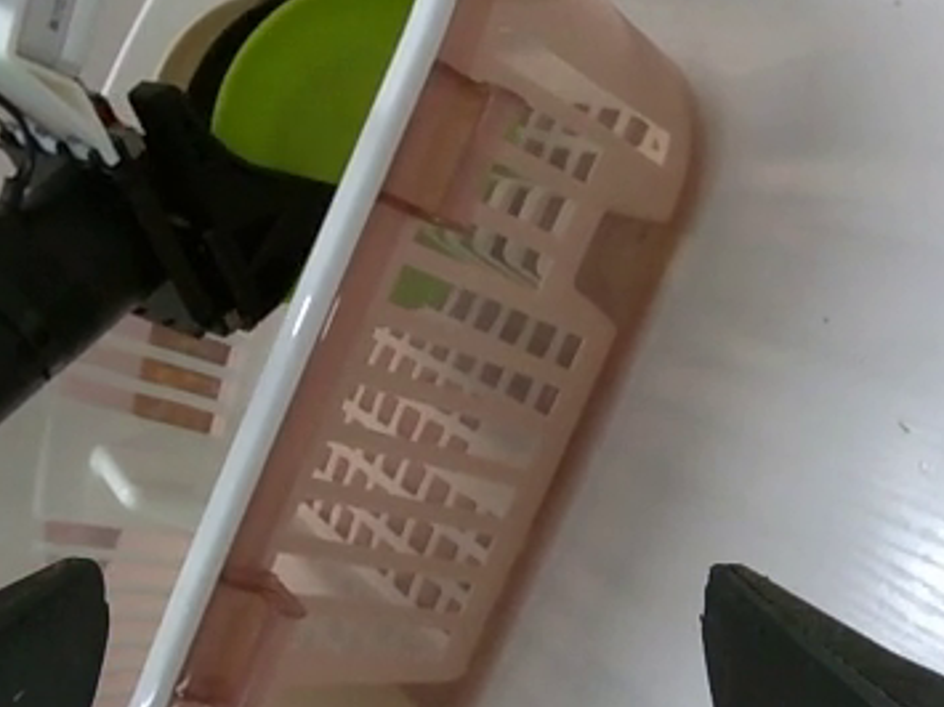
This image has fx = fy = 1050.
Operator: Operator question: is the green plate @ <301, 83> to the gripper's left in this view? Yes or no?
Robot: Yes.
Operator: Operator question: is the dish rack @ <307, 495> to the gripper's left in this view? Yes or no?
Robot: Yes.
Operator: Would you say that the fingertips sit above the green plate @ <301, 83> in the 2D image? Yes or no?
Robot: No.
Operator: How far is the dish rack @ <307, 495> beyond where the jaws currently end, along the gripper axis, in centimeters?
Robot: 13.4 centimeters.
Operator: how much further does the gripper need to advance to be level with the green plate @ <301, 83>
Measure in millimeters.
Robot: 326 millimeters.
